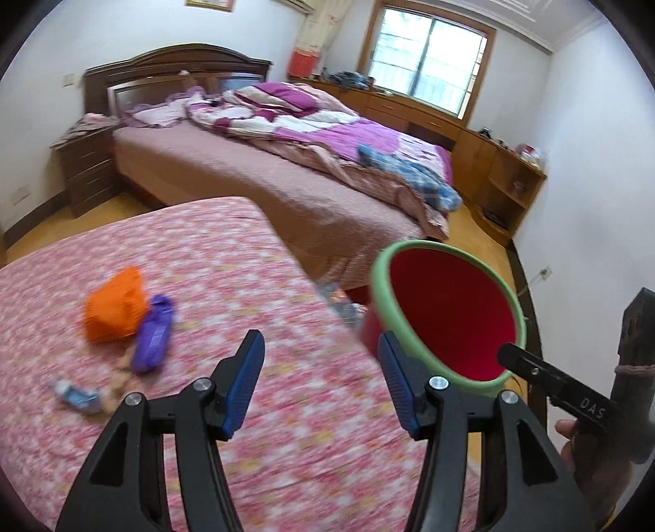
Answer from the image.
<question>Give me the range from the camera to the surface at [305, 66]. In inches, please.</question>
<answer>97.9 inches</answer>
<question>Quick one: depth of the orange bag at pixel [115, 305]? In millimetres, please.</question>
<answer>159 millimetres</answer>
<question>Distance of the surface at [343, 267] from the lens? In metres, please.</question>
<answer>0.729 metres</answer>
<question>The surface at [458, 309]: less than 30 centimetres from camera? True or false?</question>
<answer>False</answer>
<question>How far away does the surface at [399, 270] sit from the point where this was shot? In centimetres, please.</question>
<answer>36.6 centimetres</answer>
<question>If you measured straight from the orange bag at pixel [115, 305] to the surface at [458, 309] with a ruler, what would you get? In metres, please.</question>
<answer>0.486 metres</answer>
